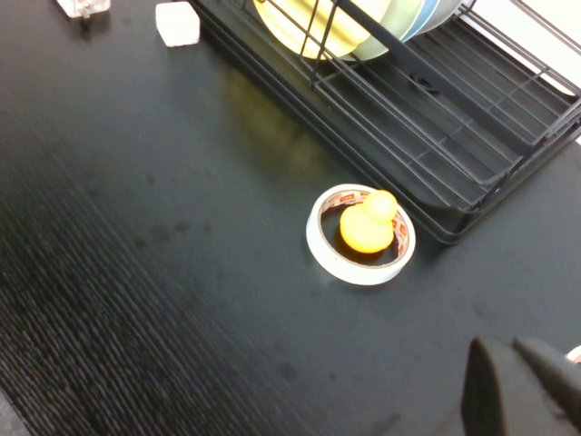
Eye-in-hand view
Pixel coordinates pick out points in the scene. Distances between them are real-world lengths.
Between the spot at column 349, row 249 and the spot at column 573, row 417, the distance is 37.9 cm.
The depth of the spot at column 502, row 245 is 51.3 cm.
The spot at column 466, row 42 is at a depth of 66.7 cm.
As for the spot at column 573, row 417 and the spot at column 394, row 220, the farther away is the spot at column 394, row 220.
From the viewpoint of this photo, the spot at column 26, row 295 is 38.3 cm away.
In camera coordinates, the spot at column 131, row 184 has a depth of 45.4 cm.
